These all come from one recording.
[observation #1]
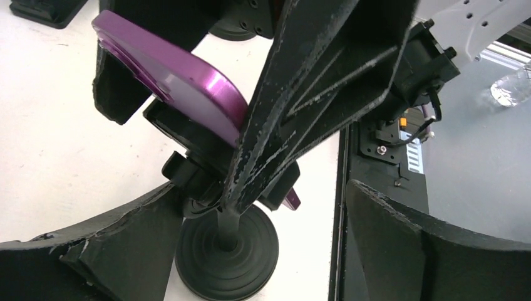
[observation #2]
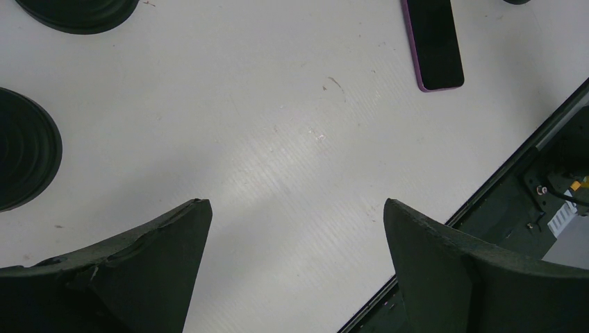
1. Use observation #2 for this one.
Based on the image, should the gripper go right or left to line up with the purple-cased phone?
Right
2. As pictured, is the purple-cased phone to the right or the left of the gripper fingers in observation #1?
Left
